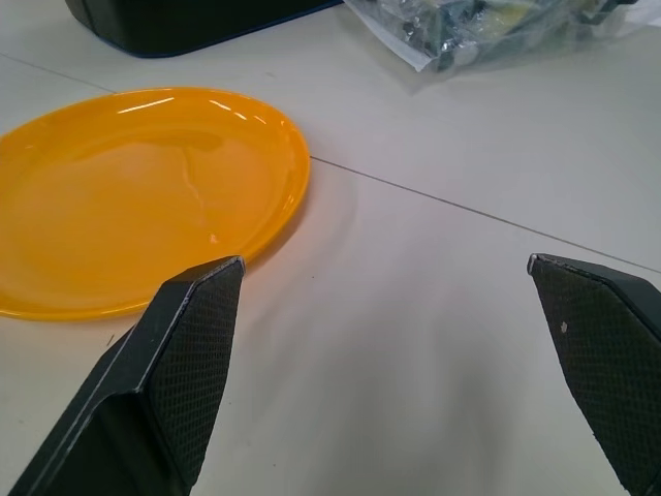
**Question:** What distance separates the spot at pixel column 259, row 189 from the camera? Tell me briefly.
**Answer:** 24.4 centimetres, roughly.

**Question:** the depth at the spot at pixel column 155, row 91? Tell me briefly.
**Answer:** Approximately 29.2 centimetres.

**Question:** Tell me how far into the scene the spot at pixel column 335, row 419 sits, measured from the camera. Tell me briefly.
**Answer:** Close to 15.3 centimetres.

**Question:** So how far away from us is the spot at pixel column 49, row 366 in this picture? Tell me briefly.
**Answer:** I'd say 16.7 centimetres.

